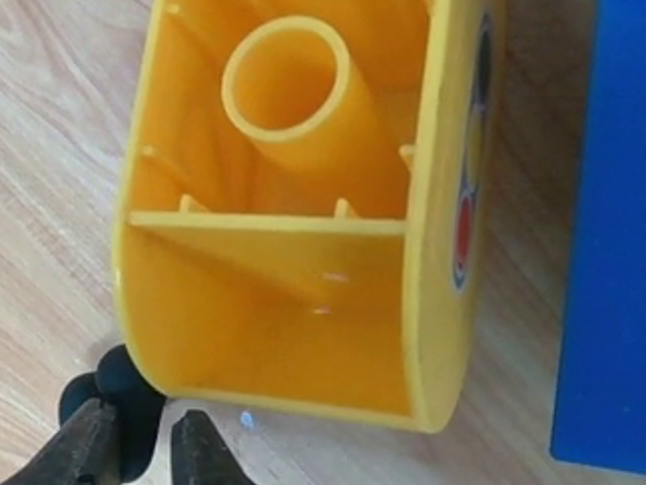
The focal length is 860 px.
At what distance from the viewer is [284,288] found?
10.0 centimetres

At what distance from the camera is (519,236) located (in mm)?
128

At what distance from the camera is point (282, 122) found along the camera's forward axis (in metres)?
0.093

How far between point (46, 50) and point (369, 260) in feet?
0.267

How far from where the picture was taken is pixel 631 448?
98 mm

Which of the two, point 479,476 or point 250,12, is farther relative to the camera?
point 479,476

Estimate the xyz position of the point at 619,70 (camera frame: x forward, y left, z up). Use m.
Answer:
(0.087, -0.027, 0.016)

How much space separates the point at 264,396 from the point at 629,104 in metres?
0.047

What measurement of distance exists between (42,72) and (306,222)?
0.081m

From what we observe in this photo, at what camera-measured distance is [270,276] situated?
9.6 centimetres

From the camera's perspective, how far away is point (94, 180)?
146 mm

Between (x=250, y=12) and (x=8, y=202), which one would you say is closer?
(x=250, y=12)

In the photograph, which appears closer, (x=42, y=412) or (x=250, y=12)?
(x=250, y=12)

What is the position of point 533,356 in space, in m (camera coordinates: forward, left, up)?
(0.133, -0.030, -0.017)

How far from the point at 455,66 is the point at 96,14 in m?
0.072

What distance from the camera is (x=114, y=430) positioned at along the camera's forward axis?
137mm

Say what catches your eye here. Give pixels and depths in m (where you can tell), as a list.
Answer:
- yellow block (300, 160): 0.090 m
- black earbud (120, 380)

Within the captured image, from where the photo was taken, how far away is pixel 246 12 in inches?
3.93
